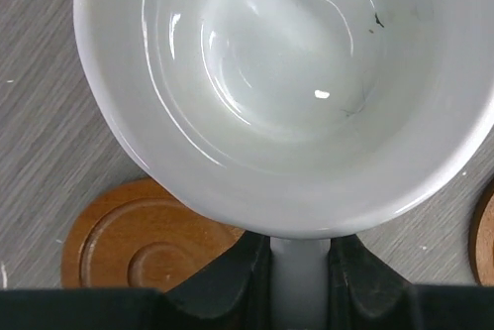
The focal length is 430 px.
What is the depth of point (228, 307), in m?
0.069
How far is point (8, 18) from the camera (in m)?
0.218
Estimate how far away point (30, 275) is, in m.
0.239
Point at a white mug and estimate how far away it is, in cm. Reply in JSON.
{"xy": [298, 55], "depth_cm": 13.1}
